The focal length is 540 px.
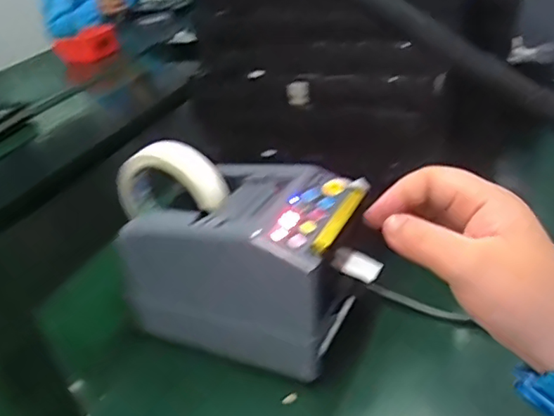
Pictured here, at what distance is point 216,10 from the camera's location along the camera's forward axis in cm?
50.3

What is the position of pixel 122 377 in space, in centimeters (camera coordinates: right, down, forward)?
(-12.9, 14.2, 45.0)

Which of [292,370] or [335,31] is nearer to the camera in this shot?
[292,370]

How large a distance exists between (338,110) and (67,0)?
5.150ft

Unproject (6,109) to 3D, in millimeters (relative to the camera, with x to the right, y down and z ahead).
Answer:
(-570, -207, 1139)

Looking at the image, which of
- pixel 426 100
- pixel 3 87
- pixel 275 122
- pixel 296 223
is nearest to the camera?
pixel 296 223

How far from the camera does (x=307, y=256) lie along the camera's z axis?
358 mm

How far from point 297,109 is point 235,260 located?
7.31 inches

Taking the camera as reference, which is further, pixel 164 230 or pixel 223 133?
pixel 223 133

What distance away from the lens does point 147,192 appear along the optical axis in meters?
0.48

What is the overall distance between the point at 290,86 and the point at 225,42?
7.5 cm

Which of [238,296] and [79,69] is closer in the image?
[238,296]

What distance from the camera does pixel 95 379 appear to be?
0.45 m

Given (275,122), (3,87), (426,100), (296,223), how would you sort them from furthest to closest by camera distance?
(3,87) → (275,122) → (426,100) → (296,223)

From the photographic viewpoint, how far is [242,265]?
38.8cm

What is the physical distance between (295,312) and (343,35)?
10.26 inches

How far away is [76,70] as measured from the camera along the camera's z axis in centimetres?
150.9

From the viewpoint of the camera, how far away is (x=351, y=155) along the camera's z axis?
20.12 inches

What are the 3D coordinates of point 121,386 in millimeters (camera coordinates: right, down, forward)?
(-127, 145, 441)

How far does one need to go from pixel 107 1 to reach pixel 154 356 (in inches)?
57.08

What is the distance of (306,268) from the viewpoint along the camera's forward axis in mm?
359

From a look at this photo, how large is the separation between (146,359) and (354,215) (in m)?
0.22

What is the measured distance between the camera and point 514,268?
25.7cm
